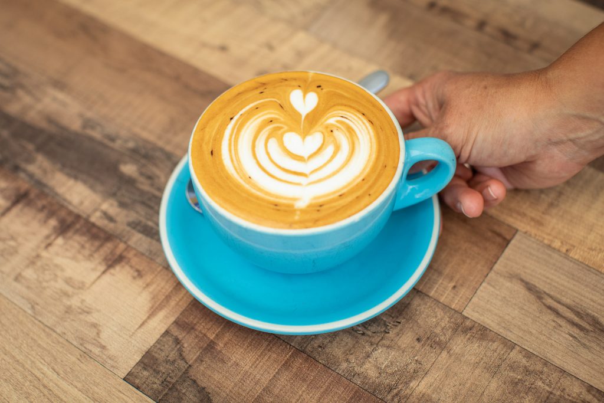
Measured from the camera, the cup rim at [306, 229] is 39 cm away.
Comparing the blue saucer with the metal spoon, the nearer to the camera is the blue saucer.
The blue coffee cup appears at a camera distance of 39 cm.
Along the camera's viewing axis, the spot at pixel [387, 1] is 60 cm out.
